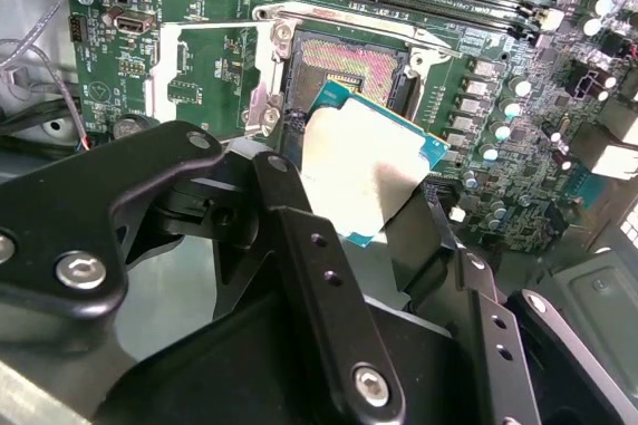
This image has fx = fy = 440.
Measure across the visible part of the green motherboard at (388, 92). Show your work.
True span ≈ 29.5 cm
Edge pixels: (80, 92), (620, 92)
Span in pixels = 620 − 80 = 540 px
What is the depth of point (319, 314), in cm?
7.1
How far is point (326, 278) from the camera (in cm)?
8.1
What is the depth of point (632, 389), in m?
0.186
